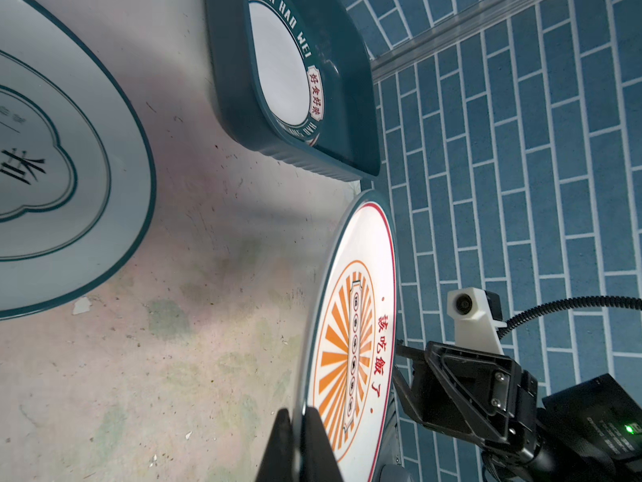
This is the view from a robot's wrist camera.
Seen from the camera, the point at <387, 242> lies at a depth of 20.0 centimetres.
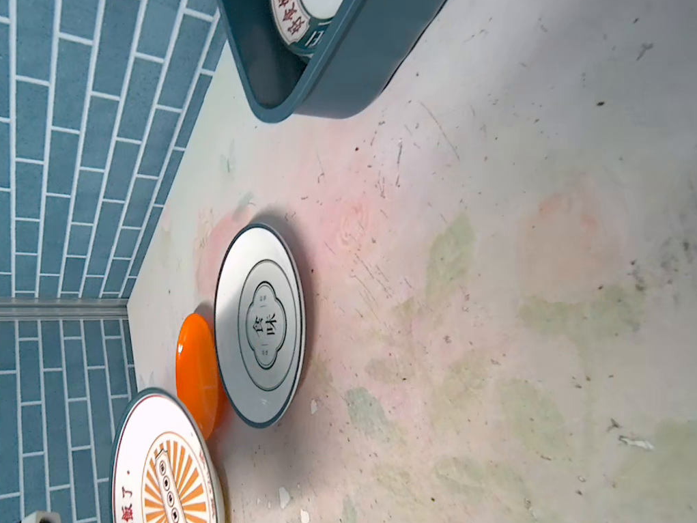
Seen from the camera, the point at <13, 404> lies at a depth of 72.8 centimetres.
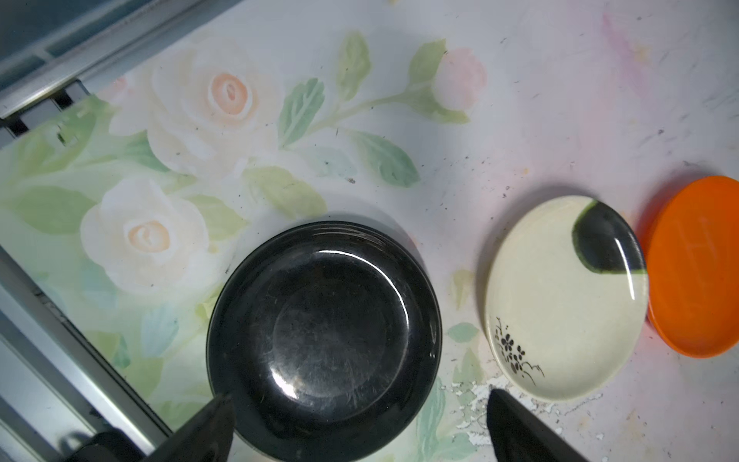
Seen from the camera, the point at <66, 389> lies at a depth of 15.3 centimetres.
